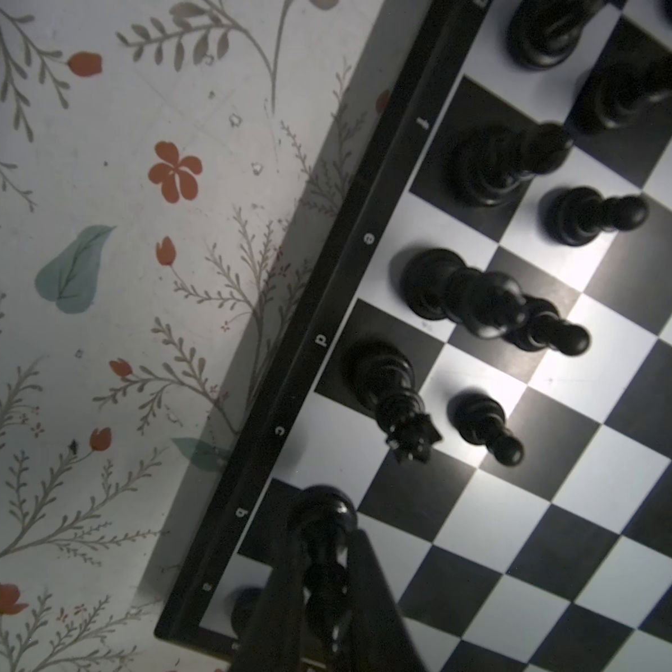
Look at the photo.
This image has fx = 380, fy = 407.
Prompt: Suppose the camera sits at the origin with axes x forward, y right, z up. Where, in centimeters, is the black plastic chessman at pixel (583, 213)?
Response: (10.4, 7.1, 3.2)

Prompt: pos of the black pawn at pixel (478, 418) relative to cam, x forward, y right, z up, in centimeters
Response: (11.8, 4.8, -2.4)

